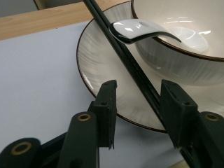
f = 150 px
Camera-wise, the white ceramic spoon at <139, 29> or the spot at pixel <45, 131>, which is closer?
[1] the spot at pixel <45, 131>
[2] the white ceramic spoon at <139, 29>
2
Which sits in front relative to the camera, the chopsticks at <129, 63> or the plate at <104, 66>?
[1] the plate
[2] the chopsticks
2
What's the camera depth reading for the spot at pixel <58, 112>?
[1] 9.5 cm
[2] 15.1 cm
2
